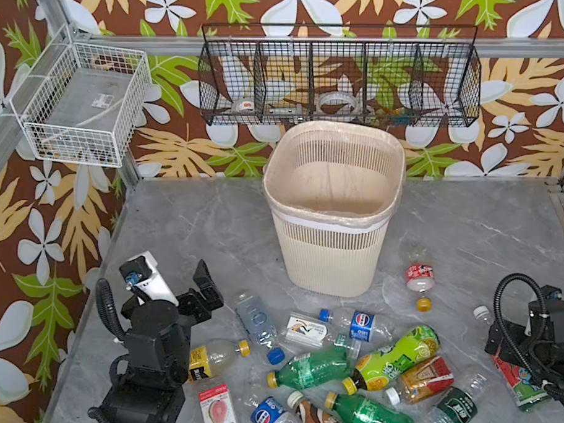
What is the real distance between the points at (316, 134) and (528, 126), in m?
0.561
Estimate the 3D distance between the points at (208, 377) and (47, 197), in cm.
47.2
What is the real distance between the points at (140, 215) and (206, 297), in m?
0.555
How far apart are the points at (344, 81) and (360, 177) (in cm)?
21.4
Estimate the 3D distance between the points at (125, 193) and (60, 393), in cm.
55.5
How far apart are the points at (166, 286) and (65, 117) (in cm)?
42.6
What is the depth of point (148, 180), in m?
1.248
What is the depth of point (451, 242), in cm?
109.9
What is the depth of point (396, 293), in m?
1.011
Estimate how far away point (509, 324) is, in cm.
78.5
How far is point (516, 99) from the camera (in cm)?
106.6
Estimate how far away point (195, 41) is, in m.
0.936
